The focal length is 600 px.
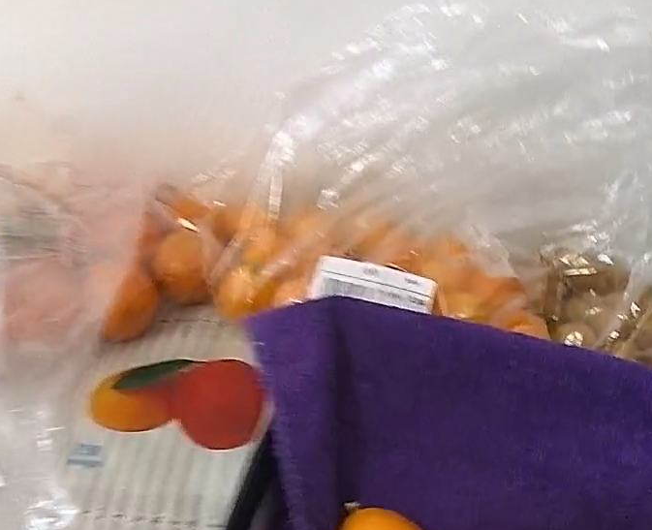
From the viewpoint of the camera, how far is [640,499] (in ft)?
0.677

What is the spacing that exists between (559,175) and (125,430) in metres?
0.245

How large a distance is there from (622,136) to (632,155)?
0.012 m

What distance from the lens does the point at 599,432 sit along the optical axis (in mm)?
230

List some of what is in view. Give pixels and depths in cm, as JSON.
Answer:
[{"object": "purple towel", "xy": [590, 445], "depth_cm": 22.8}]

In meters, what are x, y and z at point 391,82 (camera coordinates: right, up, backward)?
(0.027, 0.090, -0.283)

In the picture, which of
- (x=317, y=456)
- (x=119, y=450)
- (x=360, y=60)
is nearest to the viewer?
(x=317, y=456)

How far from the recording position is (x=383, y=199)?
295 millimetres

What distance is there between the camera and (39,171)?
304 millimetres

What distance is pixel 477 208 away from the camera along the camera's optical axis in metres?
0.296

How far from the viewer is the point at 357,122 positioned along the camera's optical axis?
0.966ft

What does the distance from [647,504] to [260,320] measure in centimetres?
18.0

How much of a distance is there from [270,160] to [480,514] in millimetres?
194

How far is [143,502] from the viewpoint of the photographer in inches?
8.46

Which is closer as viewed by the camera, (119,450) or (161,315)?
(119,450)

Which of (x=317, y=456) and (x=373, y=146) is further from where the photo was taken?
(x=373, y=146)

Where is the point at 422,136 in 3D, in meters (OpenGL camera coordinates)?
(0.045, 0.066, -0.294)

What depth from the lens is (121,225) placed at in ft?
0.920
